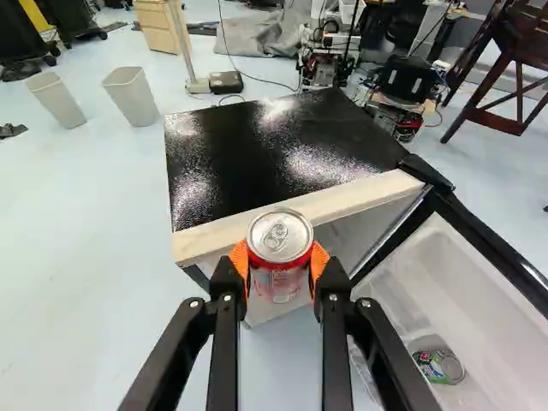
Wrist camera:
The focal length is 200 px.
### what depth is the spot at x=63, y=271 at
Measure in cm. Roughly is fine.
106 cm

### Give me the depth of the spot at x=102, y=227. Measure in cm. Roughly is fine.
122 cm

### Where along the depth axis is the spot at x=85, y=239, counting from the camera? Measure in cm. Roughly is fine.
117 cm

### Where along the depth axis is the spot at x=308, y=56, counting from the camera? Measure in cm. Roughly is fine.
199 cm

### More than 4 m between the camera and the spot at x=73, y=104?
no

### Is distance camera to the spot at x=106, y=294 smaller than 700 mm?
no

